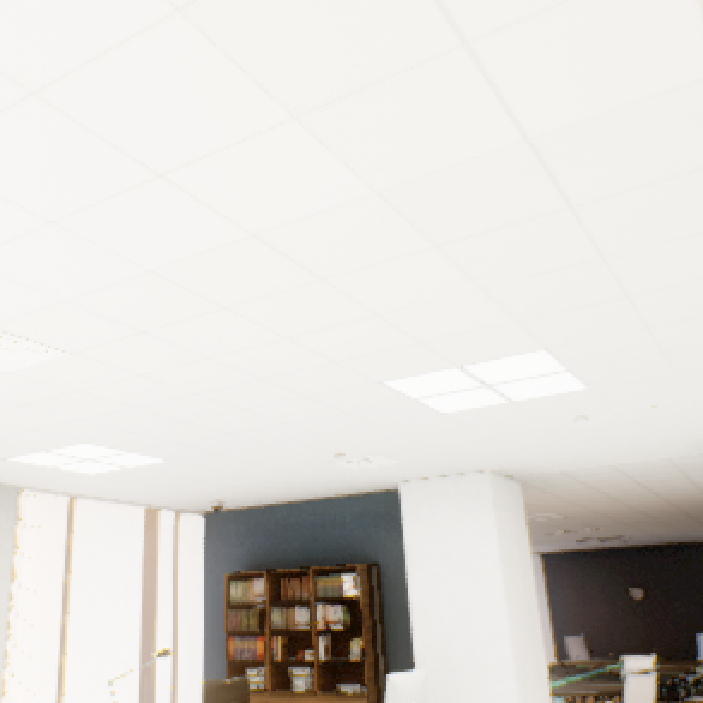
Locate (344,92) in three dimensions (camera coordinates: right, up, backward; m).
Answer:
(-0.03, 0.69, -2.04)

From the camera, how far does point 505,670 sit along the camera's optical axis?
24.0ft

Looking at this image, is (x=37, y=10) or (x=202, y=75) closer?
(x=37, y=10)

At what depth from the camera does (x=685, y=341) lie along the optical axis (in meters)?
4.29

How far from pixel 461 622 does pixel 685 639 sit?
40.1 ft

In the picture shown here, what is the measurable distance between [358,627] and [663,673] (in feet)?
20.6

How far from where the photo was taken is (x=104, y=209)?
2.51 m

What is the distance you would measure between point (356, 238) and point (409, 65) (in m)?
0.95

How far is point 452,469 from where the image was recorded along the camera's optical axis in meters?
7.66

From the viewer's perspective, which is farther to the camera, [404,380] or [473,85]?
[404,380]

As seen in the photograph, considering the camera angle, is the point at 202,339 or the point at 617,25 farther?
the point at 202,339

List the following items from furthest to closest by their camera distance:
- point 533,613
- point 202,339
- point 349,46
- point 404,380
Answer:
point 533,613 > point 404,380 > point 202,339 > point 349,46

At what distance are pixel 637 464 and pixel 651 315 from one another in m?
4.42

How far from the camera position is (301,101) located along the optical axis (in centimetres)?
206

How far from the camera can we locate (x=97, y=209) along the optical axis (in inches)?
98.7

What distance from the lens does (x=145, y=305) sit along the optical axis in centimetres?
331

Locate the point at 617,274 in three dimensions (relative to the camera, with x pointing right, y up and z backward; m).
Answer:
(1.09, 0.33, -3.36)

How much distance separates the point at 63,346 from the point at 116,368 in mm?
422

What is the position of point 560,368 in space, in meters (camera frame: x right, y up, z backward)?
(1.17, -0.09, -4.62)

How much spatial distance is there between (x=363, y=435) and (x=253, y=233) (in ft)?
11.4

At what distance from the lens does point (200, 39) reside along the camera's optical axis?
1.80 metres

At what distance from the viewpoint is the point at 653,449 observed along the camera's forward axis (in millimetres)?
7212

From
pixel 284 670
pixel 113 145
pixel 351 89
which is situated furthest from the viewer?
pixel 284 670
